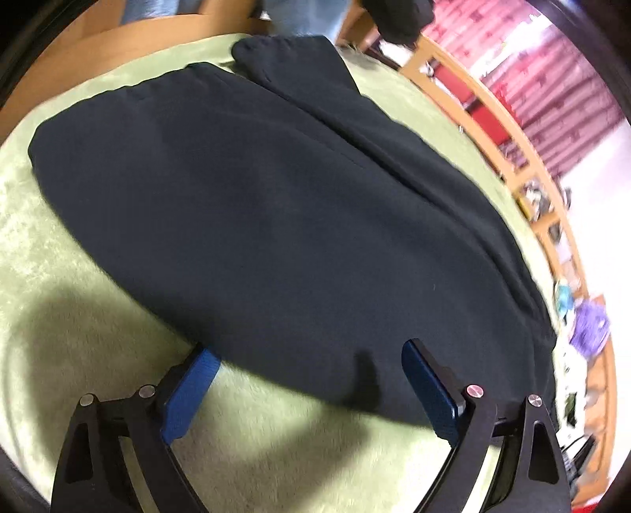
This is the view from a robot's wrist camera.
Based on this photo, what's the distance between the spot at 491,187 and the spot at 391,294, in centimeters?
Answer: 68.5
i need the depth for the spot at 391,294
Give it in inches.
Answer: 6.0
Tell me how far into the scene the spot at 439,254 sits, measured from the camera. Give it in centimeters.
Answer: 19.0
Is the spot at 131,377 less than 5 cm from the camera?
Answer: nope
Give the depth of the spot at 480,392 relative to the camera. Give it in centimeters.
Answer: 6.5
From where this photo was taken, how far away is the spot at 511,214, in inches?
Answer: 22.7
